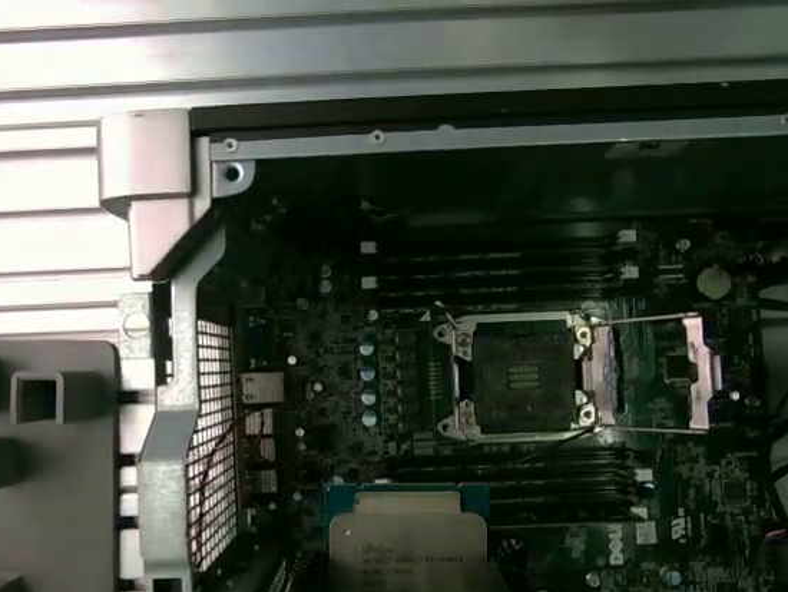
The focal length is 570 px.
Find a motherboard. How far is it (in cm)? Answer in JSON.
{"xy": [570, 369], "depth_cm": 33.3}
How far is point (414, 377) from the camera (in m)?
0.334
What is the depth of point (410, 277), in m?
0.338
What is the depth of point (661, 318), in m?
0.336
